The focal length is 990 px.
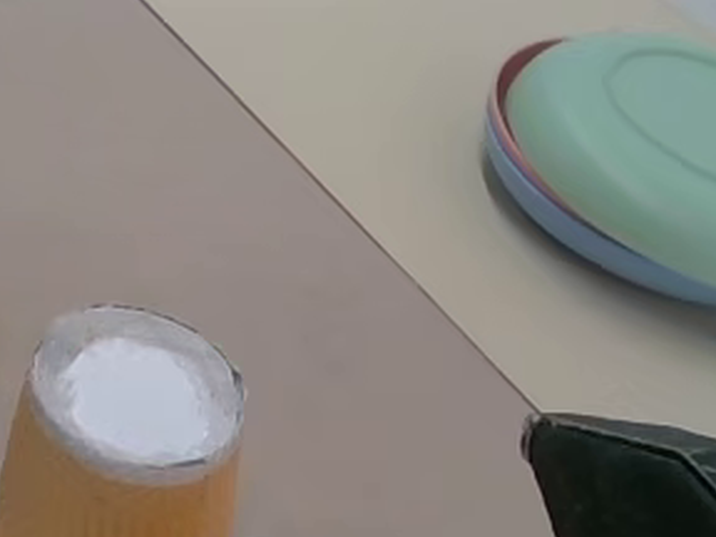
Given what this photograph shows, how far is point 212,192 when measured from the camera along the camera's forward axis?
45.6 cm

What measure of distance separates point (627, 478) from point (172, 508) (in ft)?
0.542

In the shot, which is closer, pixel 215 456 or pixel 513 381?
pixel 215 456

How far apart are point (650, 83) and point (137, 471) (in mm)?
395

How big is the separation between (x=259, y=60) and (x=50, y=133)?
15.5 centimetres

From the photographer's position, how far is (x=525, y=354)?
16.86 inches

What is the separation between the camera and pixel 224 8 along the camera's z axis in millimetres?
612

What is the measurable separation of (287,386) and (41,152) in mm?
169

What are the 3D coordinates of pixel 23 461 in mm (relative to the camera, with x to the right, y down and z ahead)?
(-82, 47, 231)

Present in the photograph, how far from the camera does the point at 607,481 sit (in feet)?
0.289

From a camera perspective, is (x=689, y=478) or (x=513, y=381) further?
(x=513, y=381)

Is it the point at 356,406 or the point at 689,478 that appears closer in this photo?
the point at 689,478

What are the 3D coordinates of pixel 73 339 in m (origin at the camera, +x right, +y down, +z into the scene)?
(-0.070, 0.017, 0.236)

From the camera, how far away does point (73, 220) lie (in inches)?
16.07

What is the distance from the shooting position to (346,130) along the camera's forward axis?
1.762ft

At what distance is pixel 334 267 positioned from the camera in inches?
17.27

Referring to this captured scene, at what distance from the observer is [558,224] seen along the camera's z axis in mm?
469

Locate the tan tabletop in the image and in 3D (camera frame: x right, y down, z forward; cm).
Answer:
(227, 133), at (-6.6, -6.8, 50.2)
